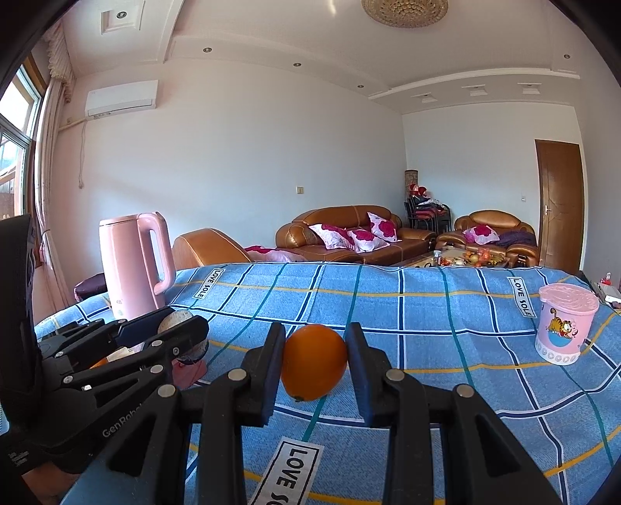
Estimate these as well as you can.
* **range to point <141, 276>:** 16 in
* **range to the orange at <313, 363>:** 4 in
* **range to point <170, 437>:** 2 in
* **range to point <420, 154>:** 151 in
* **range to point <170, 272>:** 16 in
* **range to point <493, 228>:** 106 in
